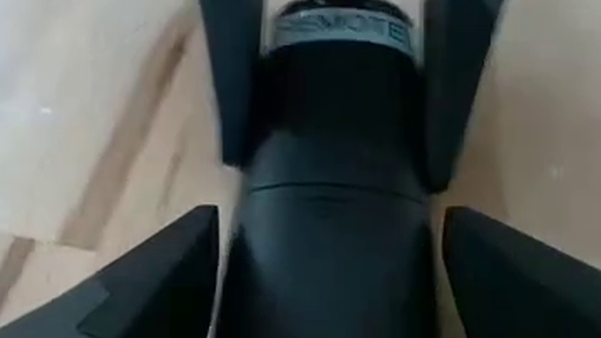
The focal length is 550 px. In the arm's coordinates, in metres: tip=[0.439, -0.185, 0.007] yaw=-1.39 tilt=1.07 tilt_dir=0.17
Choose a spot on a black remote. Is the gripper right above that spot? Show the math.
Black remote: at (330, 216)
Going straight down, the gripper lands at: (330, 231)
Error right in the image ≈ -0.001 m
Error up in the image ≈ -0.003 m
Image right, in the arm's axes = (cos(yaw), sin(yaw)) = (cos(-1.39), sin(-1.39)) = (0.180, -0.984)
Image up, in the arm's axes = (-sin(yaw), cos(yaw)) = (0.984, 0.180)
Move = error right × image right + error up × image up = -0.001 × (0.180, -0.984) + (-0.003) × (0.984, 0.180) = (-0.003, 0.000) m
Goal = tip + move = (0.439, -0.185) + (-0.003, 0.000) = (0.436, -0.185) m
Distance to move = √((-0.003)² + 0.000²) = 0.003 m
Lined up (within 0.02 m)? 0.003 < 0.02, so yes
